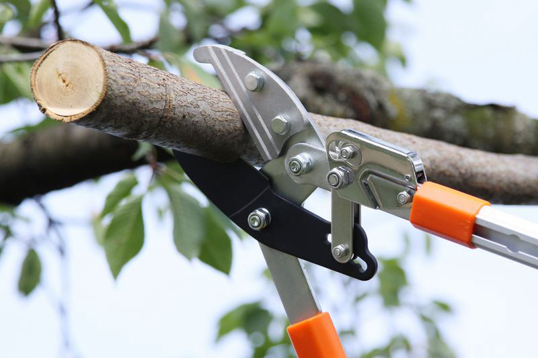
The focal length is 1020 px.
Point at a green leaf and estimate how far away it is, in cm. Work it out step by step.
Position in the image: (124, 234)
Opposite edges: (113, 277), (135, 196)
Apparent span = √((135 − 113)² + (277 − 196)²) = 84 px
Actual span ≈ 5.5 cm
Distance = focal length × actual span / apparent span = 1020 × 5.5 / 84 = 66.8 cm
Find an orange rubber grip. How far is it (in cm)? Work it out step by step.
Position in the image: (446, 212)
Opposite edges: (413, 199), (474, 224)
Apparent span = √((474 − 413)² + (224 − 199)²) = 66 px
Actual span ≈ 3.1 cm
Distance = focal length × actual span / apparent span = 1020 × 3.1 / 66 = 47.9 cm
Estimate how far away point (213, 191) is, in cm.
55.7
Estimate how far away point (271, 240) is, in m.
0.543
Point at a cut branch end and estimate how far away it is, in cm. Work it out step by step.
Position in the image: (68, 80)
Opposite edges: (54, 118), (83, 41)
Apparent span = √((83 − 54)² + (118 − 41)²) = 82 px
Actual span ≈ 3.9 cm
Distance = focal length × actual span / apparent span = 1020 × 3.9 / 82 = 48.5 cm
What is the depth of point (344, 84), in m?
0.897
